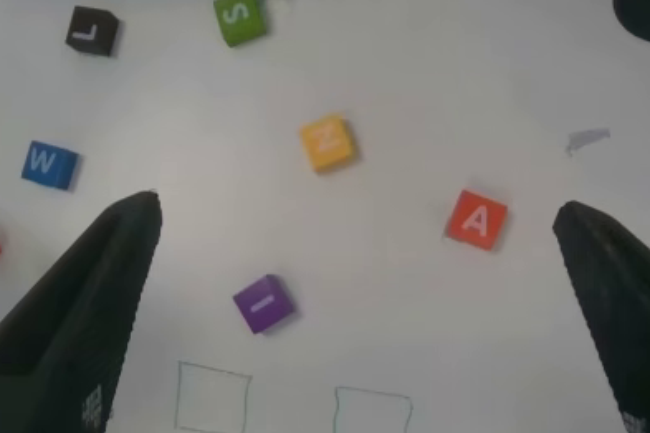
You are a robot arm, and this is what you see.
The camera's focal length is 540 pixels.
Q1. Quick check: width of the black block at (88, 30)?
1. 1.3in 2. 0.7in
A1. 1

